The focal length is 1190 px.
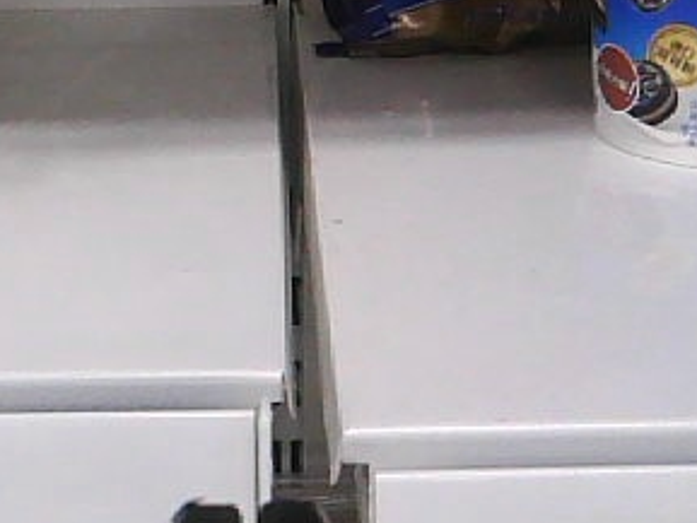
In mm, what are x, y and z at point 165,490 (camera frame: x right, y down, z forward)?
(-35, 44, 225)

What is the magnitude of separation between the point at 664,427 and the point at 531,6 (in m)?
0.253

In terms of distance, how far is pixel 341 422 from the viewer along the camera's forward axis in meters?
0.215

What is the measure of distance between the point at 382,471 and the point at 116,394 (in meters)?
0.056

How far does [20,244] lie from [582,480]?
0.154m

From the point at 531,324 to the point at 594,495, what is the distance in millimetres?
52

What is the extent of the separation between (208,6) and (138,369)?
1.121 feet

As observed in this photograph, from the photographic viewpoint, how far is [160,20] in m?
0.519

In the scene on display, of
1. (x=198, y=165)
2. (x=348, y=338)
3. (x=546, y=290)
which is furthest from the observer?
(x=198, y=165)

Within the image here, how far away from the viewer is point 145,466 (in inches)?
8.82

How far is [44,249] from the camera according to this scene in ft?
0.944

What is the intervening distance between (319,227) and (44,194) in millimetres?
80

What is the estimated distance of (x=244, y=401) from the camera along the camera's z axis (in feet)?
0.754

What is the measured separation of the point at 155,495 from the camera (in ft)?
0.739

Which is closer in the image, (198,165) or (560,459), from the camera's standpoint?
(560,459)

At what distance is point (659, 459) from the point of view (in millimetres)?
211

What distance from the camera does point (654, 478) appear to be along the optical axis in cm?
20.6

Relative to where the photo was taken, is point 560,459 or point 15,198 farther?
point 15,198

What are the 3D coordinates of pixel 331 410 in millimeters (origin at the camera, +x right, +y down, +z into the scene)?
(-3, 29, 224)

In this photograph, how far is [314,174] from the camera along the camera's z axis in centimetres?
33.6

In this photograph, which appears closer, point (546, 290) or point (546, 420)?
point (546, 420)

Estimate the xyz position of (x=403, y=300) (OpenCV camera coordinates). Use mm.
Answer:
(12, 9, 261)

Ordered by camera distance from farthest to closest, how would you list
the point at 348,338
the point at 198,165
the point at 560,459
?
the point at 198,165 → the point at 348,338 → the point at 560,459
